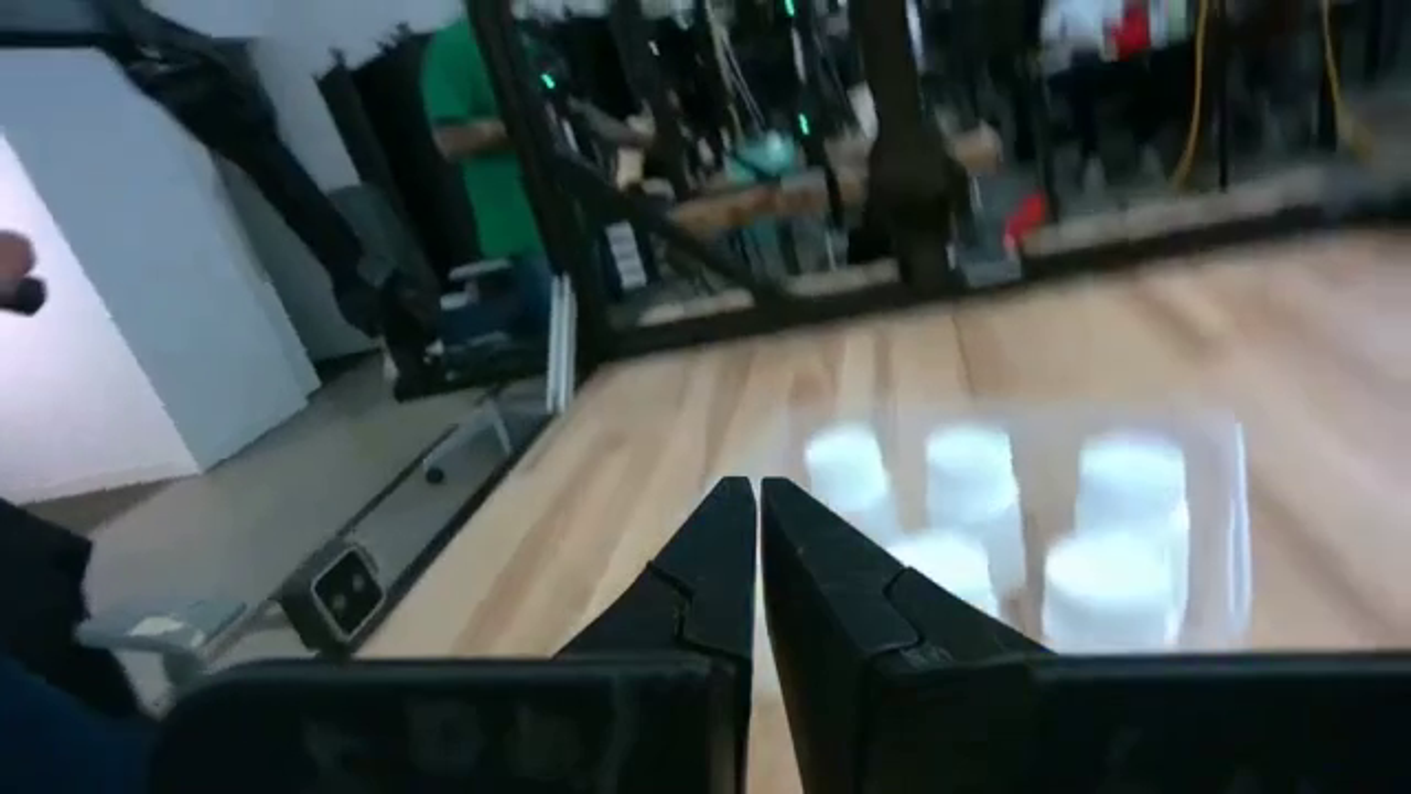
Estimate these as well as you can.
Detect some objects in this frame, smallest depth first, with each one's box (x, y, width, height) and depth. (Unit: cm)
- white bottle: [1041, 534, 134, 119], 22.5 cm
- white bottle: [1076, 432, 115, 194], 26.8 cm
- white bottle: [926, 423, 101, 175], 30.4 cm
- clear plastic bin: [750, 404, 502, 249], 31.6 cm
- black electronic device: [278, 540, 110, 115], 42.6 cm
- yellow cable: [1321, 0, 53, 161], 361.3 cm

